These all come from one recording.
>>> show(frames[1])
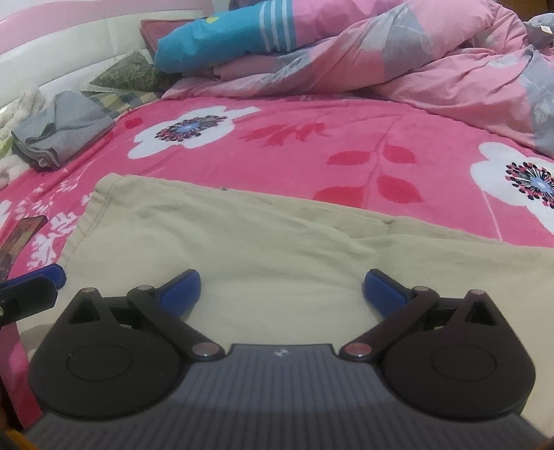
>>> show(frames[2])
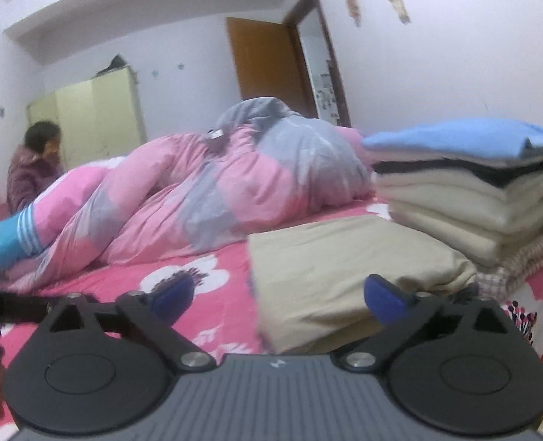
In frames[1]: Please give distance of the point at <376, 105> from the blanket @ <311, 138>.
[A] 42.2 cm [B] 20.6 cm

[B] 20.6 cm

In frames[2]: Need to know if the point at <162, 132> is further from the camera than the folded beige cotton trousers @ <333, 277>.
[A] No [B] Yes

[B] Yes

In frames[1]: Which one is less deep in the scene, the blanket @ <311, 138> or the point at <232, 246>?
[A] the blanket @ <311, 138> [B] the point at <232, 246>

[B] the point at <232, 246>

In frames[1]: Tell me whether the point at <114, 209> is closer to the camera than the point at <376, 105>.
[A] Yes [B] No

[A] Yes

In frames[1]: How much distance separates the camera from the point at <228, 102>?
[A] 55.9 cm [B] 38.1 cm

[A] 55.9 cm

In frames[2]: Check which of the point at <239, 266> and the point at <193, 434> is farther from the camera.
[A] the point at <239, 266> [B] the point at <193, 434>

[A] the point at <239, 266>

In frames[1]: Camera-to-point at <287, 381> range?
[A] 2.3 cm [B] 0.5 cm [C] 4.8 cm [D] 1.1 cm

[C] 4.8 cm

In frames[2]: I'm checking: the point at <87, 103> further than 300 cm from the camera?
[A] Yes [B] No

[B] No

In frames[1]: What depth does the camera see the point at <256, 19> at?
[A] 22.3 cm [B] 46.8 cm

[B] 46.8 cm

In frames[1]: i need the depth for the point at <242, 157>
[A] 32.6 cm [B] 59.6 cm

[A] 32.6 cm

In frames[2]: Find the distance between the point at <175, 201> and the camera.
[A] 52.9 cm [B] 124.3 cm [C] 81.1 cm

[C] 81.1 cm

